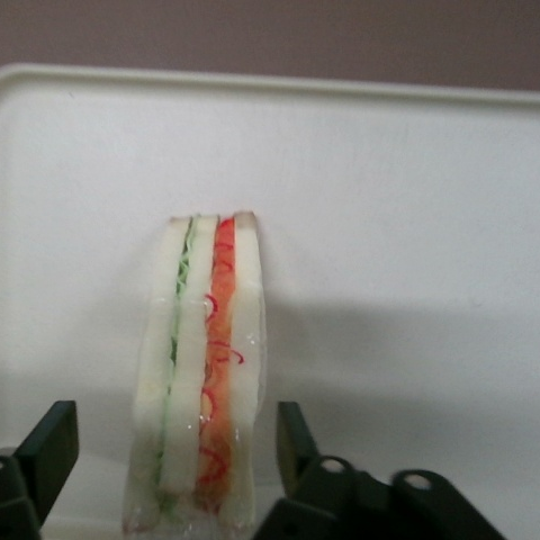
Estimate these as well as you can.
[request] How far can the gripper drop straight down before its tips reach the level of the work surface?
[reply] around 0.08 meters
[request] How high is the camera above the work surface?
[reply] around 0.24 meters
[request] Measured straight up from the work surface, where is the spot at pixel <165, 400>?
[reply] around 0.09 meters
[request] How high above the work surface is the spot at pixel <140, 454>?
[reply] around 0.10 meters
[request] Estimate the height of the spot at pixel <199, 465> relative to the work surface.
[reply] around 0.10 meters
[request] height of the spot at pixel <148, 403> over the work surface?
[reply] around 0.09 meters
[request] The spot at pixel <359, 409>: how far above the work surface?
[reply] around 0.00 meters
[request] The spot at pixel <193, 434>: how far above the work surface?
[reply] around 0.09 meters
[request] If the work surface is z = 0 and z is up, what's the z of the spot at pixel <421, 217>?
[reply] around 0.00 meters
